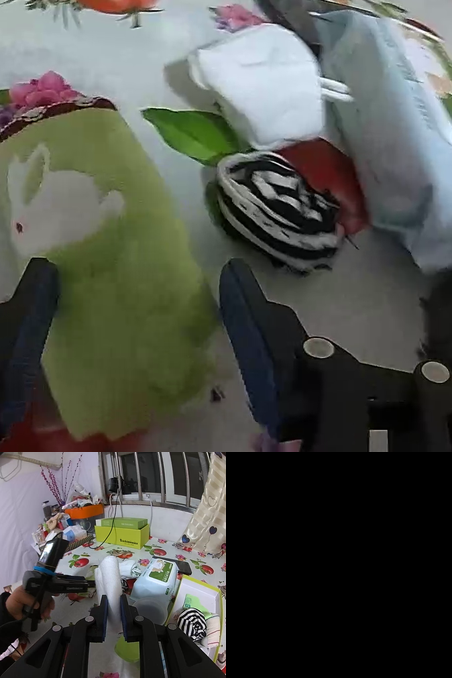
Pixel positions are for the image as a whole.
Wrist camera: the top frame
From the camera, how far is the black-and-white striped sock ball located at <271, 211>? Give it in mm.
It's roughly 159 millimetres from the lens.
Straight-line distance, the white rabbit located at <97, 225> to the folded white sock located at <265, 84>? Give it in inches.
~4.0 inches
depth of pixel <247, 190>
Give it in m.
Maybe 0.163 metres.
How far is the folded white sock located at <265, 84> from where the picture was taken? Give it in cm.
The camera is 17.6 centimetres from the folded white sock located at <265, 84>.
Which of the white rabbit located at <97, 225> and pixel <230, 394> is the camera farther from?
Pixel <230, 394>, by depth.
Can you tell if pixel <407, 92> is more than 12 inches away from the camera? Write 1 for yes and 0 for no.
0
